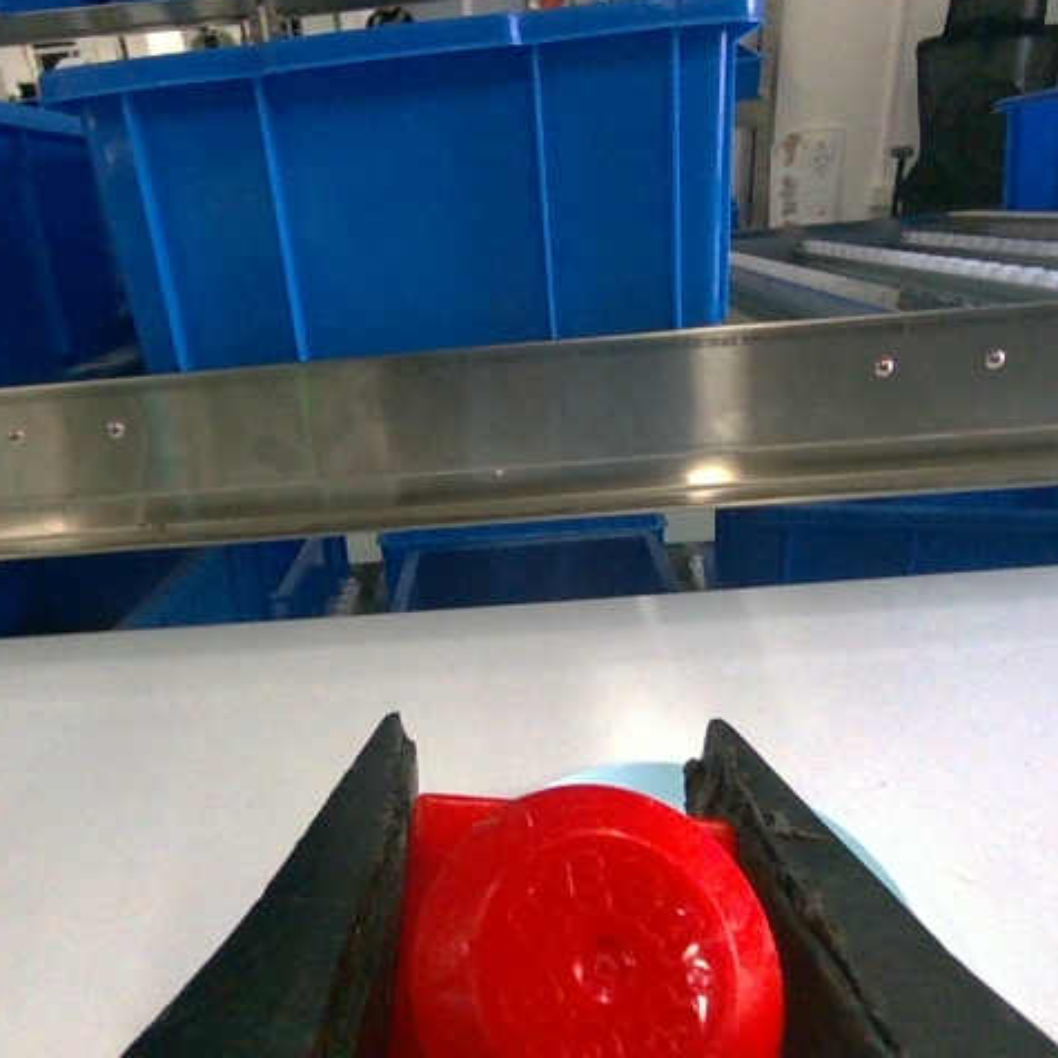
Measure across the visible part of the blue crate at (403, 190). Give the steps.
Physical span ≈ 30.7 cm
Edge pixels: (113, 222), (728, 155)
Span in the image = √((728 - 113)² + (222 - 155)²) = 619 px
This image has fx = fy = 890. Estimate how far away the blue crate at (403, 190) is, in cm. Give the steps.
Depth = focal length · physical span / span in the image = 890 · 30.7 / 619 = 44.1 cm
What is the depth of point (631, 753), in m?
0.45
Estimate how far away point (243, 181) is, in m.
0.43
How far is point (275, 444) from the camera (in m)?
0.48
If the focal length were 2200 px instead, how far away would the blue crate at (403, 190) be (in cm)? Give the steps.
Depth = focal length · physical span / span in the image = 2200 · 30.7 / 619 = 109.1 cm
